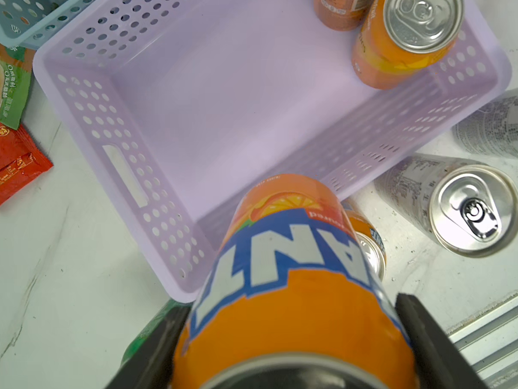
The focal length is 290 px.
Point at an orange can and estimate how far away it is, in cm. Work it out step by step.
Position in the image: (410, 29)
Edge pixels: (368, 12), (450, 48)
Apparent size = sqrt((450 - 368)**2 + (48 - 12)**2) = 90 px
Real size ~ 6.0 cm
Distance = focal length * real size / apparent size = 290 * 6.0 / 90 = 19.3 cm
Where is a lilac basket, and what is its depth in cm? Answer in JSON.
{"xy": [205, 90], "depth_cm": 32.4}
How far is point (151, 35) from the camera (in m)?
0.32
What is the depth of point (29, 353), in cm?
37.3
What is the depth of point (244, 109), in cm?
32.2
